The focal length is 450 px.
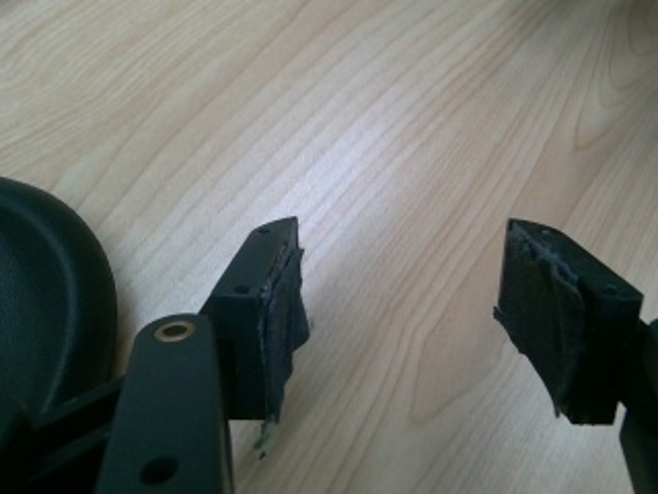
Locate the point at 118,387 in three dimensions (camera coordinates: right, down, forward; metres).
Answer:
(-0.031, 0.021, 0.067)

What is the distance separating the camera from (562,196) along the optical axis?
0.16 m

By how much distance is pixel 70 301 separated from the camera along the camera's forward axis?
0.11 meters

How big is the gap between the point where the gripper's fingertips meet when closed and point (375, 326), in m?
0.03

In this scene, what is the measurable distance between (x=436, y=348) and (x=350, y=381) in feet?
0.10

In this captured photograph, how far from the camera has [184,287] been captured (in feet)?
0.44

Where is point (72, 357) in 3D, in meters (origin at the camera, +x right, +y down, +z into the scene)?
(-0.059, 0.026, 0.107)

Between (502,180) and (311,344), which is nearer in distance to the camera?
(311,344)

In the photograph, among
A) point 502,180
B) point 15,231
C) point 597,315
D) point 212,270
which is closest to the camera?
point 597,315

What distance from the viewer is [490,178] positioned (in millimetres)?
163

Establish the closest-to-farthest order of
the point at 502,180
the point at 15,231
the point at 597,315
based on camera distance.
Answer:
the point at 597,315 < the point at 15,231 < the point at 502,180

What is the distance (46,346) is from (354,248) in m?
0.09

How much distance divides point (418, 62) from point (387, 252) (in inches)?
3.41

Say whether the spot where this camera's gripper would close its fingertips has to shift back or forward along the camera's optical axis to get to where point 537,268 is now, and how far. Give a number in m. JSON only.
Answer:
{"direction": "back", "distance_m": 0.025}

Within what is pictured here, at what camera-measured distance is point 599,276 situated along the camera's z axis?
73mm

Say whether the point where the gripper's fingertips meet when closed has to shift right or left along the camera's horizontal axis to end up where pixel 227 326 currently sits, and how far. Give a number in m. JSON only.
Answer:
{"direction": "left", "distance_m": 0.034}

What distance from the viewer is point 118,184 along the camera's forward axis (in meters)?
0.14

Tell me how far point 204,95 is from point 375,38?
7.4cm

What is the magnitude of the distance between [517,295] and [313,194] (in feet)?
0.26

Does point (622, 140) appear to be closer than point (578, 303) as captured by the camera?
No

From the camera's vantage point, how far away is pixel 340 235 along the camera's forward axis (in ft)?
0.48

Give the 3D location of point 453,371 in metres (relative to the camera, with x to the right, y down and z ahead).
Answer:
(0.038, 0.038, 0.134)

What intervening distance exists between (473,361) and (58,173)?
0.463ft

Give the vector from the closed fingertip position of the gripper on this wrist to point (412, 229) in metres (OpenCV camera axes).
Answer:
(0.011, -0.008, 0.040)

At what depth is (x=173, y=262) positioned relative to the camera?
13.6cm

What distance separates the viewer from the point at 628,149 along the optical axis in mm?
178
